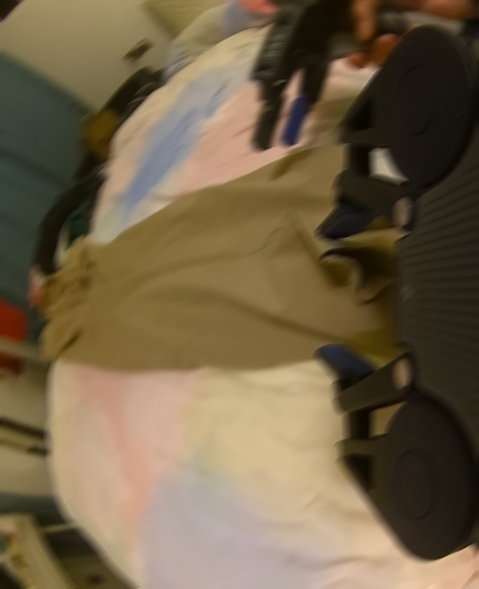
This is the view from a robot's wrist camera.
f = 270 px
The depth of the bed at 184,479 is 24 cm.
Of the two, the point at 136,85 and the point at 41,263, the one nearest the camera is the point at 41,263.
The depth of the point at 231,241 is 27 cm.
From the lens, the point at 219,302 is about 25 cm away.
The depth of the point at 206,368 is 27 cm.
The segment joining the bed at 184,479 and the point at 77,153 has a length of 204 cm.
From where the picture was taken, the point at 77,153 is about 145 cm away.
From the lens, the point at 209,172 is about 40 cm away.
